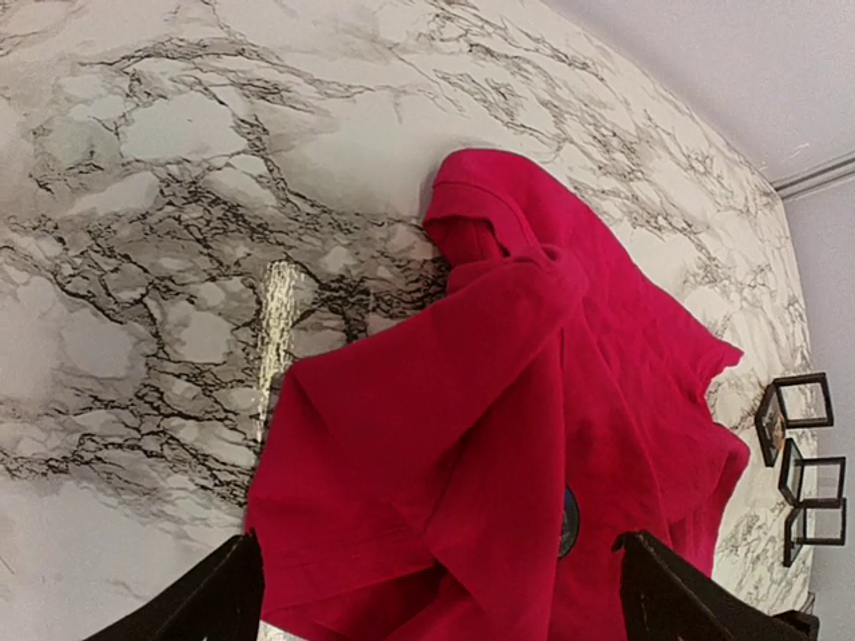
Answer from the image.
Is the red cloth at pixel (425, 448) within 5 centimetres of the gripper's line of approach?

Yes.

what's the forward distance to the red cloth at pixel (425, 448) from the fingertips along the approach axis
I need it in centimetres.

7

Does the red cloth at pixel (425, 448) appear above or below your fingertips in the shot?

Above.

